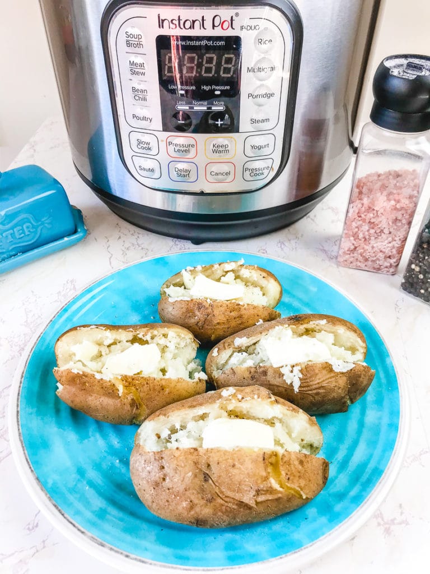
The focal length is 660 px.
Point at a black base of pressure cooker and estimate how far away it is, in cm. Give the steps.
Pixel: (206, 220)
Edge pixels: (84, 181), (307, 213)
Size in the image = sqrt((307 - 84)**2 + (213 - 181)**2) = 225 px
True size ~ 20.3 cm
Depth = focal length * true size / size in the image = 660 * 20.3 / 225 = 59.5 cm
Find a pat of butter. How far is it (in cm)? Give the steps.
Pixel: (237, 434)
Edge pixels: (202, 433), (272, 435)
Size in the image = sqrt((272 - 202)**2 + (435 - 433)**2) = 70 px
True size ~ 4.7 cm
Depth = focal length * true size / size in the image = 660 * 4.7 / 70 = 44.3 cm
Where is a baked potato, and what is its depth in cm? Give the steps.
Pixel: (228, 458)
Edge pixels: (130, 467), (319, 448)
Size in the image = sqrt((319 - 130)**2 + (467 - 448)**2) = 190 px
True size ~ 12.4 cm
Depth = focal length * true size / size in the image = 660 * 12.4 / 190 = 43.1 cm
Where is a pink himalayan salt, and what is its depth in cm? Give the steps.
Pixel: (379, 220)
Edge pixels: (359, 268), (401, 169)
Size in the image = sqrt((401 - 359)**2 + (268 - 169)**2) = 108 px
True size ~ 9.4 cm
Depth = focal length * true size / size in the image = 660 * 9.4 / 108 = 57.4 cm
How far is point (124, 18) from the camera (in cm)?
47.3
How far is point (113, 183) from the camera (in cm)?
58.5
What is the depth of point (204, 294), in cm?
55.4
